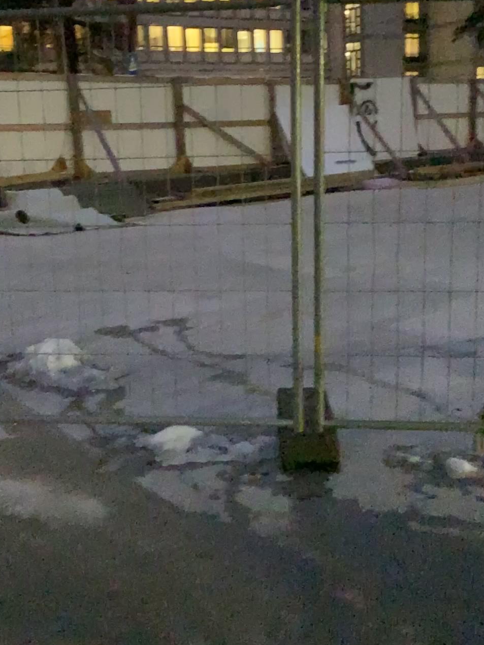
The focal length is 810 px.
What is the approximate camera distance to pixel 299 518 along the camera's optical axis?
10.1ft

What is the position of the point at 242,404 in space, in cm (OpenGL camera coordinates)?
(0, -42, -415)

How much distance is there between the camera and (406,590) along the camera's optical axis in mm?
2633

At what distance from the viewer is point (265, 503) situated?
3.20 m

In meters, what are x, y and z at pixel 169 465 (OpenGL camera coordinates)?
(-0.31, -0.61, -3.53)

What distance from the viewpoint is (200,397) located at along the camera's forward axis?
4240 millimetres

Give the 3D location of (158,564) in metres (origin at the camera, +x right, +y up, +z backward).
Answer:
(-0.28, -0.82, -2.79)

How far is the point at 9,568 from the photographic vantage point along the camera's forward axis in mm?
2769

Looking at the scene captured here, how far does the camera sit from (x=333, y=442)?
3642mm

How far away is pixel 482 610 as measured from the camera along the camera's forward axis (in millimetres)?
2537

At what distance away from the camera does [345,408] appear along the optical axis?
4.17 meters

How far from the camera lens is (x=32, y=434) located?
12.6 feet
